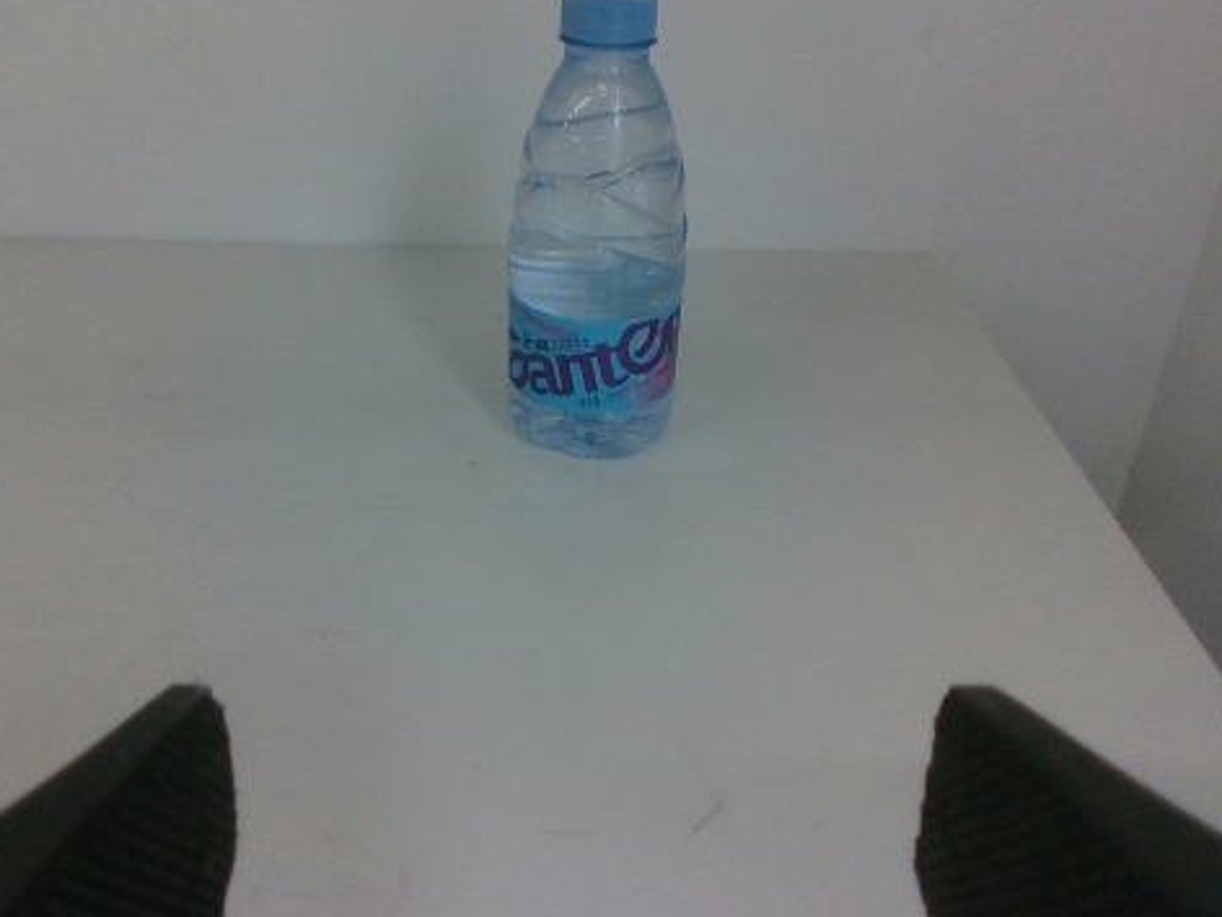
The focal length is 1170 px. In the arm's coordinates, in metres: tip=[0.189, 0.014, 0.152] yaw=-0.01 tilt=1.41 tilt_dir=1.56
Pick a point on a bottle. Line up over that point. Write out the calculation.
Bottle: pixel (599, 231)
Spot straight below the gripper: below the image
Error right in the image ≈ 0.019 m
Error up in the image ≈ 0.305 m
Image right, in the arm's axes = (cos(yaw), sin(yaw)) = (cos(-0.01), sin(-0.01)) = (1.000, -0.010)
Image up, in the arm's axes = (-sin(yaw), cos(yaw)) = (0.010, 1.000)
Move = error right × image right + error up × image up = 0.019 × (1.000, -0.010) + 0.305 × (0.010, 1.000) = (0.022, 0.305) m
New position = tip + move = (0.189, 0.014) + (0.022, 0.305) = (0.211, 0.319) m
Length of the move = √(0.022² + 0.305²) = 0.306 m
Lined up already (within 0.02 m)? 0.306 ≥ 0.02, so no
